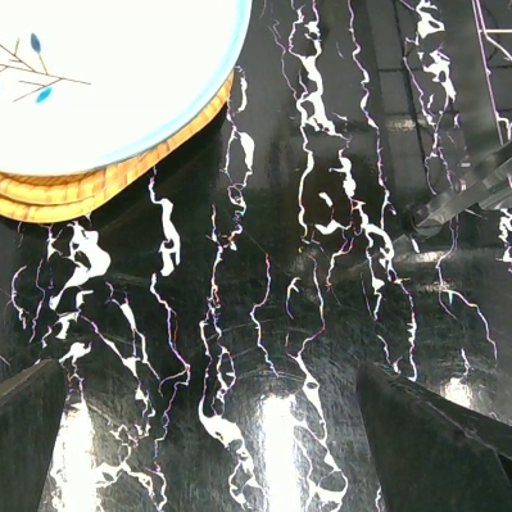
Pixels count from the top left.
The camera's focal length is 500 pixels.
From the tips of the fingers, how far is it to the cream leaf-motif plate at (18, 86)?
approx. 8.0 inches
